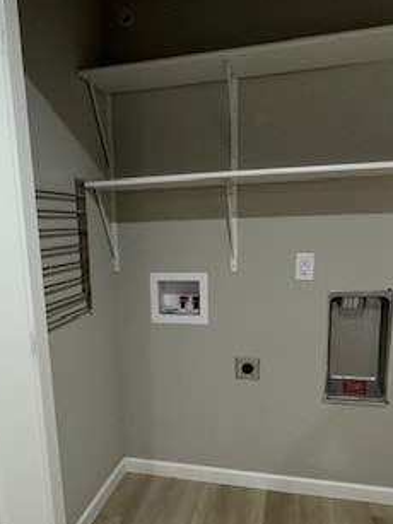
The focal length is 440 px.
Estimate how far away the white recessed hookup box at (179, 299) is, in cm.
222.3
